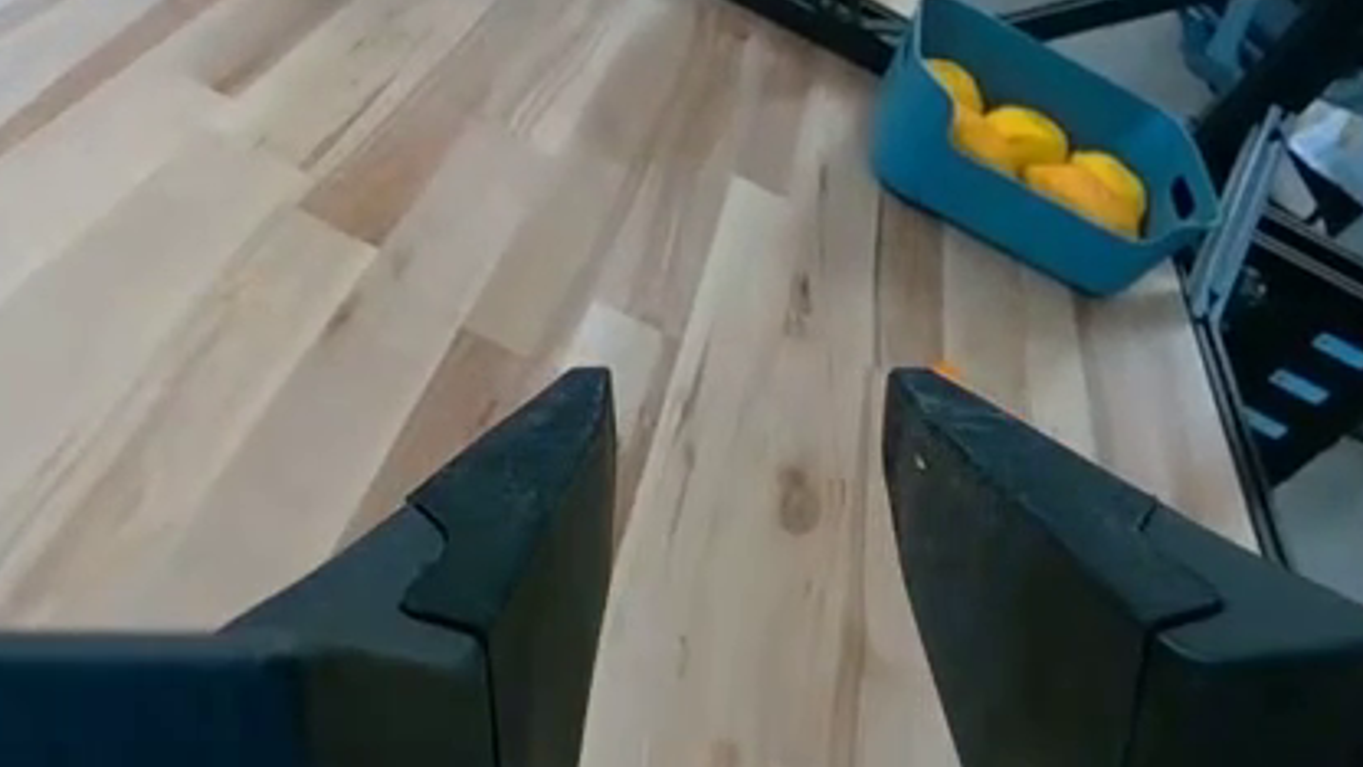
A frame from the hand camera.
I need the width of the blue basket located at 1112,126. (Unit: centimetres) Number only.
20.2

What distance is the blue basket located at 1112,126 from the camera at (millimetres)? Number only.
709

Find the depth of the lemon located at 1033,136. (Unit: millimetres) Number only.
649

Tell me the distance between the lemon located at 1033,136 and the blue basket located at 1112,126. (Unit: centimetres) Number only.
9.7

